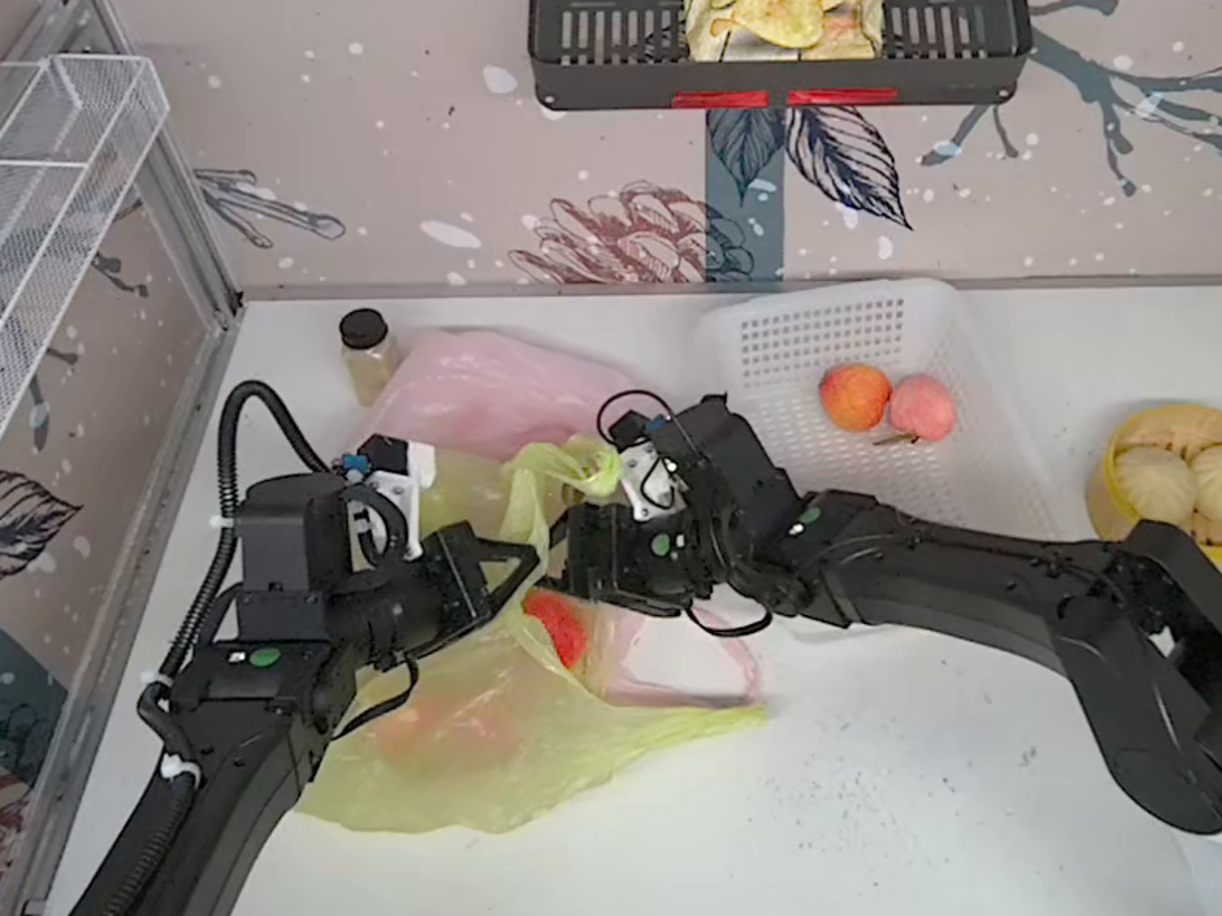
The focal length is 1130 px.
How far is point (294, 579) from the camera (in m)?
0.64
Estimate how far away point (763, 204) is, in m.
1.22
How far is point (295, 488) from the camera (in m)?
0.68
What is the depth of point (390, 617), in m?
0.71
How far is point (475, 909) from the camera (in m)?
0.84
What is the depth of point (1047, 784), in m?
0.88
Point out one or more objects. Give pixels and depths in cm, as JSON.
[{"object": "white perforated plastic basket", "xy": [769, 346], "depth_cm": 110.3}, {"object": "pale spice jar black lid", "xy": [364, 331], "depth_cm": 106.8}]
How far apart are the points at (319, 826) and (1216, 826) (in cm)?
58.4
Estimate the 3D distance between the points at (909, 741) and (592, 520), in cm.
32.6
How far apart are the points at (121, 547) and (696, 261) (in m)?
0.65
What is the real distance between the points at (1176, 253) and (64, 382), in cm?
112.9
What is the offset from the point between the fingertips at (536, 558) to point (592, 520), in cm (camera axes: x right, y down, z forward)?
4.2, -2.8, -0.8
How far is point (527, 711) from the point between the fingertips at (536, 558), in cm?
10.8
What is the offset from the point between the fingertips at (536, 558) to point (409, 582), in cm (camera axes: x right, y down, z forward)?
-6.7, 0.0, -10.2
